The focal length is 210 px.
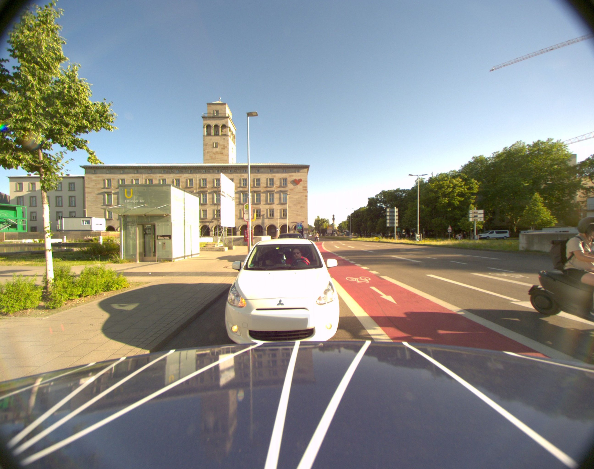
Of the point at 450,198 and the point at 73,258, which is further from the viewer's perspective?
the point at 450,198

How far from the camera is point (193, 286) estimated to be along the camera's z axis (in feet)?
21.4

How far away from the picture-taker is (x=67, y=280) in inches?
226

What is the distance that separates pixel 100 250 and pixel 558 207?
80.8 m

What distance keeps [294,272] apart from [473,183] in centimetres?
6570

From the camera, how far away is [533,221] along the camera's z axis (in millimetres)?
26877

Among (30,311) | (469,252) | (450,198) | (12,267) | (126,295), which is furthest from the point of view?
(450,198)

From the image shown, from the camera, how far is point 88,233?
141 ft

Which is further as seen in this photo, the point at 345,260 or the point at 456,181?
the point at 456,181

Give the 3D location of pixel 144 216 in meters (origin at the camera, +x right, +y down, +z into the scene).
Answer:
(-8.19, -1.08, 11.10)

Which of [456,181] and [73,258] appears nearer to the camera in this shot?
[73,258]

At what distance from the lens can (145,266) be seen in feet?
35.5

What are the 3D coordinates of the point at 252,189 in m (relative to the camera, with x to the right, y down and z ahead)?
(-12.18, -12.51, 55.70)

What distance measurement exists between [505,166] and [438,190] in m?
23.0

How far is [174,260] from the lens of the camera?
11.7 metres

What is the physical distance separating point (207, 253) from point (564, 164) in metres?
82.3

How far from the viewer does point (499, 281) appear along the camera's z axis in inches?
259

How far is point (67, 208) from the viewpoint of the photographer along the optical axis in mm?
58329

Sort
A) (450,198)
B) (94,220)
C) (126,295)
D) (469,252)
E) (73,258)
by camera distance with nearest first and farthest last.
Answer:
(126,295) → (73,258) → (469,252) → (94,220) → (450,198)

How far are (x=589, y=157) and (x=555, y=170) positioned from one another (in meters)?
9.58

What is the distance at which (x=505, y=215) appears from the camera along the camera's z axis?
62300mm

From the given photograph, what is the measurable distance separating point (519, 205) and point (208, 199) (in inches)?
3010

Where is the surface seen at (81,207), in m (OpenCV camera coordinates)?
(-60.79, -8.10, 58.38)
